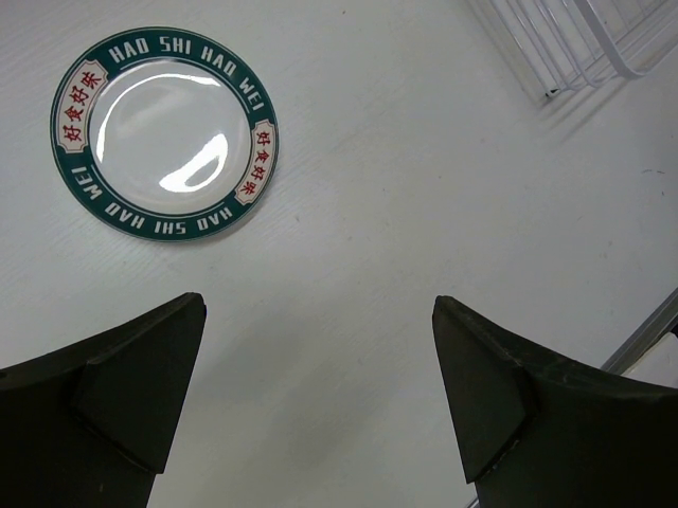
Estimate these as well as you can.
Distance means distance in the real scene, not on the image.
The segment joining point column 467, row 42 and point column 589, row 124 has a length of 17.5cm.
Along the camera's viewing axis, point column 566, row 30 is 46.8cm out.
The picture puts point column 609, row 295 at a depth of 48.4cm.
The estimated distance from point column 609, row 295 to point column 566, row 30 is 31.0cm.
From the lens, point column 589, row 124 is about 47.5cm away.
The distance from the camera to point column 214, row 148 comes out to 37.5cm.
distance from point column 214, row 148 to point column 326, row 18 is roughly 17.0cm
